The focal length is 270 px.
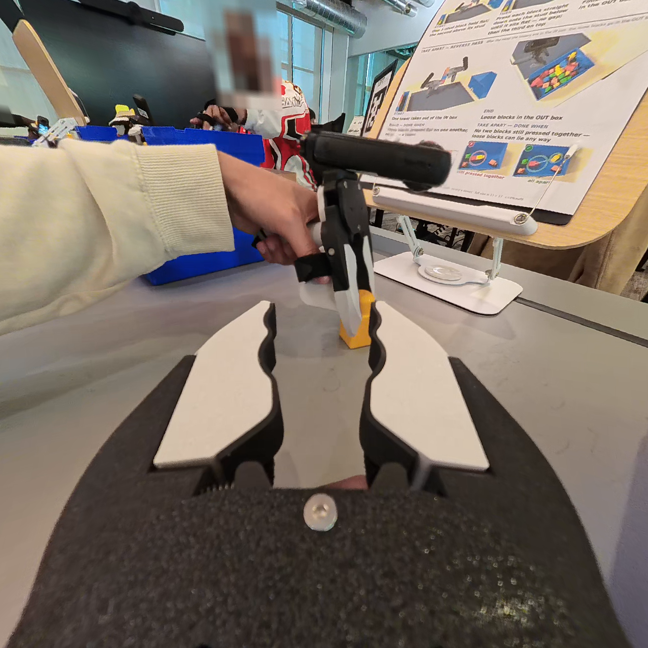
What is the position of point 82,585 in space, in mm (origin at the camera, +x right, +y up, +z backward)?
(-39, -42, -44)

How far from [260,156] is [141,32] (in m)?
3.405

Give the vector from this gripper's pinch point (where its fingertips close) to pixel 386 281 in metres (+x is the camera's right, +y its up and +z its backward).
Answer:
(0.107, 0.063, -0.316)

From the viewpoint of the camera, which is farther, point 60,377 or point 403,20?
point 403,20

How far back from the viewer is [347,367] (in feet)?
0.902

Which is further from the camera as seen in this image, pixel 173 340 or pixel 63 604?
pixel 173 340

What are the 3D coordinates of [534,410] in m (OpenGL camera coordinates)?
(0.187, -0.077, -0.242)

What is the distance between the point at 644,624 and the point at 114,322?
0.463 m

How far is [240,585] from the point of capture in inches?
1.61

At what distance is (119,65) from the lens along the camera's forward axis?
8.894 feet

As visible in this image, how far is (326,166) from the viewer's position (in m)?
0.241

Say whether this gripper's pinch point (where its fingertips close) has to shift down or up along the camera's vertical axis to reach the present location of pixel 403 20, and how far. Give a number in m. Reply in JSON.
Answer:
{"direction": "up", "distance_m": 4.880}

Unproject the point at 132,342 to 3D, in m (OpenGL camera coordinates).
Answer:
(-0.203, -0.019, -0.288)

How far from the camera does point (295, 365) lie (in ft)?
0.892

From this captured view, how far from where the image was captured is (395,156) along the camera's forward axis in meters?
0.212

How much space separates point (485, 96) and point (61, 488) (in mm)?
558

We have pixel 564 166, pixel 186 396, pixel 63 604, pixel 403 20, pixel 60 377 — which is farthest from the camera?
pixel 403 20

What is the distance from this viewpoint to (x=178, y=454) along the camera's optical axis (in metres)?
0.062

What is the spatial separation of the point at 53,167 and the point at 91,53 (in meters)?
3.962

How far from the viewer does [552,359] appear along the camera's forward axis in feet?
1.001

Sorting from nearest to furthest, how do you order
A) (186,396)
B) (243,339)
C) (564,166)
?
(186,396) < (243,339) < (564,166)

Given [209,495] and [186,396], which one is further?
[186,396]

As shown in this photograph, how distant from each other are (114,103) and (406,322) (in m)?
4.142

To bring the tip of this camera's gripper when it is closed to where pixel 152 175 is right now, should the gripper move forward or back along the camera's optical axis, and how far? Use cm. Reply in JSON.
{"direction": "forward", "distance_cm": 6.8}

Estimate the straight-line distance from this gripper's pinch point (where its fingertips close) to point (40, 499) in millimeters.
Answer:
204

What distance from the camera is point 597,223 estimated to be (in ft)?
0.886

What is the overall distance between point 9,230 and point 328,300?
22.9 centimetres
